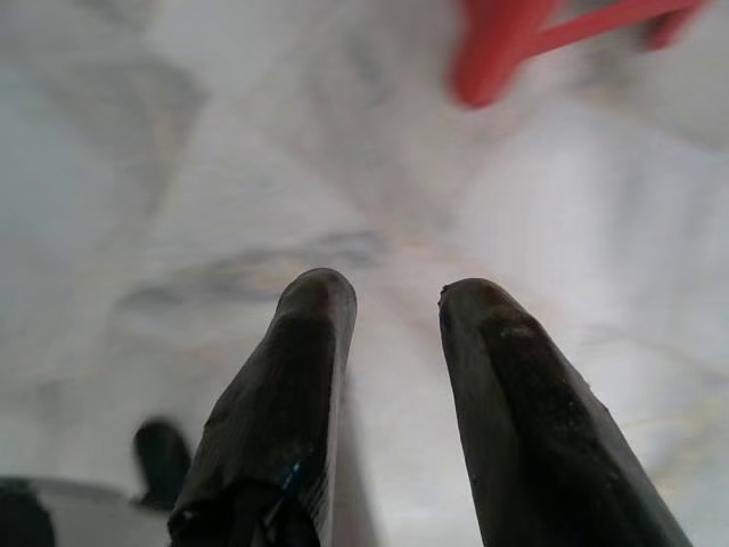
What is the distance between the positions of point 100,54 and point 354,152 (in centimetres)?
46.0

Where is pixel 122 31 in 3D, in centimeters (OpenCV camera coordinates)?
(-38.9, -38.5, 74.2)

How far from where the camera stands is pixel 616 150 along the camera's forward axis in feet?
2.297

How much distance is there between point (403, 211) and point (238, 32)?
390 millimetres

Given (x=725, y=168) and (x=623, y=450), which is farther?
(x=725, y=168)

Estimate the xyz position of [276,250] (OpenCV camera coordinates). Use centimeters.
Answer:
(-12.2, -2.7, 64.7)

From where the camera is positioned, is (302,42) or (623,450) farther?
(302,42)

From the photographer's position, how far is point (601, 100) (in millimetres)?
703

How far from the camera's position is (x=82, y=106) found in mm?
742

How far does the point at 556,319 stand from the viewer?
0.651 meters

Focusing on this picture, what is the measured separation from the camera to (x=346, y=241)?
647 mm

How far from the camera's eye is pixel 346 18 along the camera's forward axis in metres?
0.708

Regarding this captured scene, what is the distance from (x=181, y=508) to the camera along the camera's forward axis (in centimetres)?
7.2

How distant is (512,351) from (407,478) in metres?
0.627

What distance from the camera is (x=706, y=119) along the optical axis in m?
0.717

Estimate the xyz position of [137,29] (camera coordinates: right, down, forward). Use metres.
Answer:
(-0.364, -0.388, 0.740)

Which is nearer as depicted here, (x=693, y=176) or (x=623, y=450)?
(x=623, y=450)

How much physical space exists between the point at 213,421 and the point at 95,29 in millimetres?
893

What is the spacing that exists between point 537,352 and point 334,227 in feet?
1.936

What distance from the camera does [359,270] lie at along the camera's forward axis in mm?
646

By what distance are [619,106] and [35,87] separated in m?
0.929
